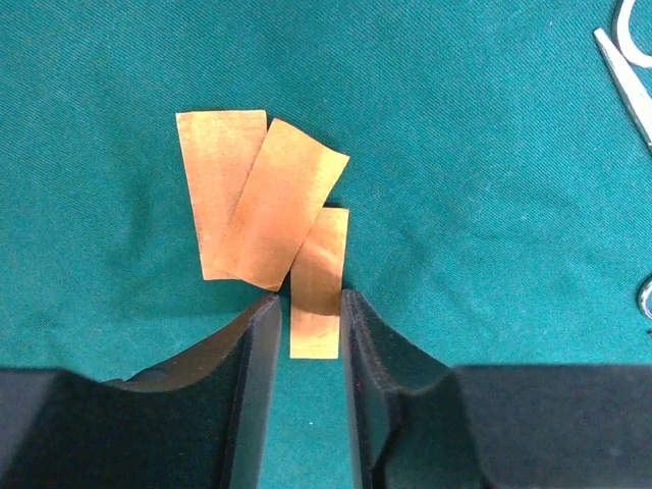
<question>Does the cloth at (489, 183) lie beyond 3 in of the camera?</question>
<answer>Yes.</answer>
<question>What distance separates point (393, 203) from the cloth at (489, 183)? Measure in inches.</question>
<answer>1.3 in.</answer>
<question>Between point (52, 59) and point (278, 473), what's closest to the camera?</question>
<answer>Point (52, 59).</answer>
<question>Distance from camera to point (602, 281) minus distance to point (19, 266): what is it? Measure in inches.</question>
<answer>1.0 in.</answer>
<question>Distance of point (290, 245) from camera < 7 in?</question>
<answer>Yes.</answer>
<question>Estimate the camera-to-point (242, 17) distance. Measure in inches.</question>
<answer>3.9 in.</answer>
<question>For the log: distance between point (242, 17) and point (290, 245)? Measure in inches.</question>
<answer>2.6 in.</answer>
